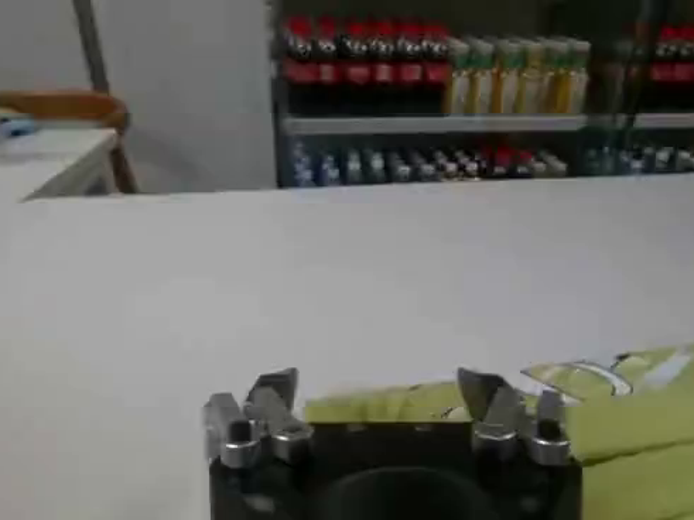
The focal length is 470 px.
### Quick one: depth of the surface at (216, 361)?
About 322 mm from the camera.

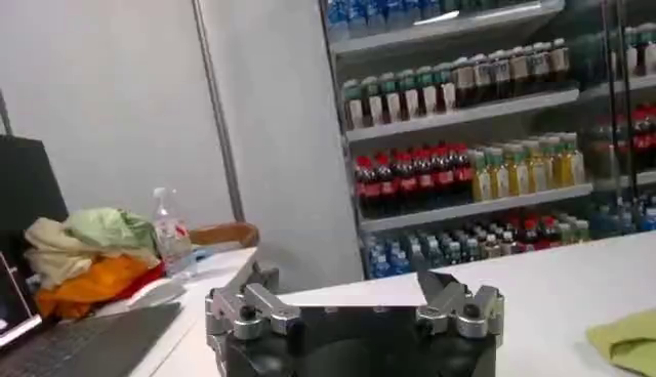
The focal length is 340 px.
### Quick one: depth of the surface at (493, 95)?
About 1324 mm from the camera.

